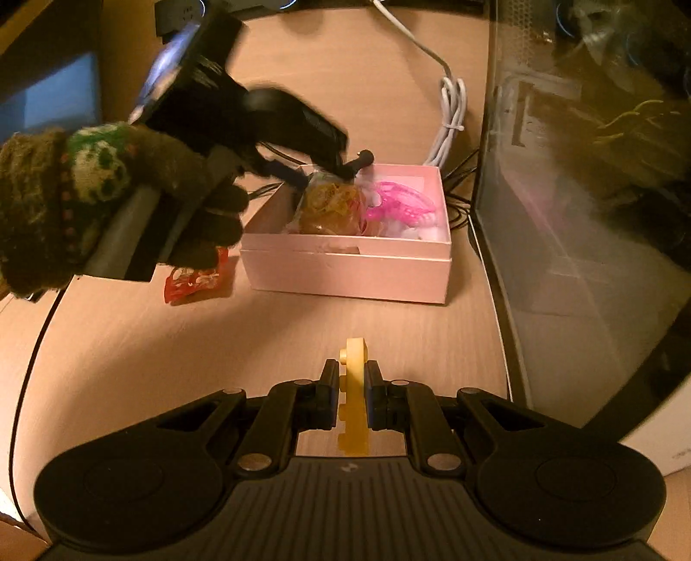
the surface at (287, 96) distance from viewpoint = 17 centimeters
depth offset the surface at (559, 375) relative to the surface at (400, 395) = 7 centimeters
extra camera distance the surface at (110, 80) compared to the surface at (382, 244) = 10 centimeters
